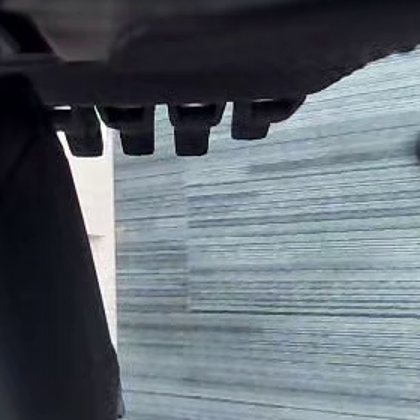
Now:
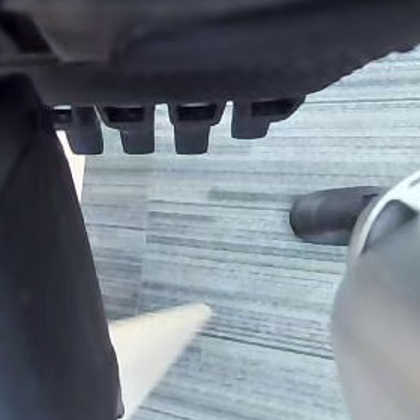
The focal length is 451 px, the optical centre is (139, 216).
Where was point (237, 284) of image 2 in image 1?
[293, 255]
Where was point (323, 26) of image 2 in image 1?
on the gripper
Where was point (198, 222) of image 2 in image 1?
[241, 200]
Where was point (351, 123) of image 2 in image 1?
[386, 75]
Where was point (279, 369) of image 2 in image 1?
[352, 336]
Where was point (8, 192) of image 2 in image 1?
on the gripper
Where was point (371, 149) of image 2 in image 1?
[411, 97]
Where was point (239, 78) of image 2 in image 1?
on the gripper
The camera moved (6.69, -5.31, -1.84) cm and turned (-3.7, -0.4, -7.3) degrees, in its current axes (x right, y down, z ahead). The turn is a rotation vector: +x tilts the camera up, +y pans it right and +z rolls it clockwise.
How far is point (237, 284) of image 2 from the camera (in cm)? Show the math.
In image 1: (293, 255)
Lens distortion: small
Corrected for the turn = (293, 255) rotated by (3.7, 0.4, 7.3) degrees = (291, 245)
Parallax in x = 291 - 237 = 54 px
Pixels from centre = 291 - 139 = 152 px
Depth = (focal length · move right - pixels from centre · move ahead) / parallax = (451 · 6.69 - 152 · (-1.84)) / 54 = (3017.19 - (-279.68)) / 54 = 3296.87 / 54 = 61.1 cm
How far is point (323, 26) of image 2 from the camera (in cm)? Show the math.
In image 1: it moves with the camera, so can't triangulate
Depth ≈ 5.3 cm
